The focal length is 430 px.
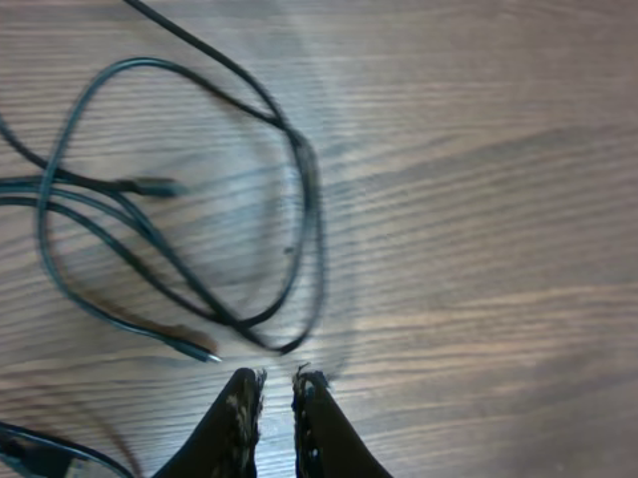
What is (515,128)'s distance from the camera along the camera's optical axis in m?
0.319

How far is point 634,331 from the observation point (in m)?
0.357

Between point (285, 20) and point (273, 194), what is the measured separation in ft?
0.364

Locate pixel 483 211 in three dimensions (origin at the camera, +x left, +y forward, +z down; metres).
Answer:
(-0.116, 0.317, -0.019)

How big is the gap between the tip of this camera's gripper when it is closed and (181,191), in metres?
0.196

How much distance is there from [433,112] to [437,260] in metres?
0.103

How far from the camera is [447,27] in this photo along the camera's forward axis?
0.989 ft

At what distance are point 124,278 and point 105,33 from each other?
14.8cm

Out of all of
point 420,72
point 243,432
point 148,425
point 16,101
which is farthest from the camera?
point 420,72

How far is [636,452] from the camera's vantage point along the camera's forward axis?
366 millimetres

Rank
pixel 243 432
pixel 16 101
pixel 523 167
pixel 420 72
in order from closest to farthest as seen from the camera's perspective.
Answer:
pixel 243 432 → pixel 16 101 → pixel 420 72 → pixel 523 167

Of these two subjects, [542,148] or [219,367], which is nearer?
[219,367]

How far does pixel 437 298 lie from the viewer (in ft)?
1.026

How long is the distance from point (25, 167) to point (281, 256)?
0.163m

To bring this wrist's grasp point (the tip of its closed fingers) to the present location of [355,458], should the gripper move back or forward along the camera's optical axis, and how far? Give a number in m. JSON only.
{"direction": "back", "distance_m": 0.035}

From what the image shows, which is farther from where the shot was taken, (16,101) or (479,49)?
(479,49)

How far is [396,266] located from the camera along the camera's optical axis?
30.3 cm

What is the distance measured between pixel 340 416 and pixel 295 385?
23.2cm

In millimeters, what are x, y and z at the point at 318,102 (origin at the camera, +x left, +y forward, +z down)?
(1, 282, -89)

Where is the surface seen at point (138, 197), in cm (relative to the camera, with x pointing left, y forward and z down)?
(11.1, 25.7, -2.6)

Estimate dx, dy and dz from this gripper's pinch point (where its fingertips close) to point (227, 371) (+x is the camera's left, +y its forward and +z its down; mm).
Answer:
(51, 184, 53)

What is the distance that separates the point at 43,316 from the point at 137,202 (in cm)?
9.0

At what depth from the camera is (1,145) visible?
0.774ft

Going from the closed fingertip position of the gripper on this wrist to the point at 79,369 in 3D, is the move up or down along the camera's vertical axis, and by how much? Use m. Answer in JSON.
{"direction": "down", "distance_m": 0.047}

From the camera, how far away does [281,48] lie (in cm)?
27.4

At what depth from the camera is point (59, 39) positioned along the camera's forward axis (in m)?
0.240

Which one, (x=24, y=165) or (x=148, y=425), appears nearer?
(x=24, y=165)
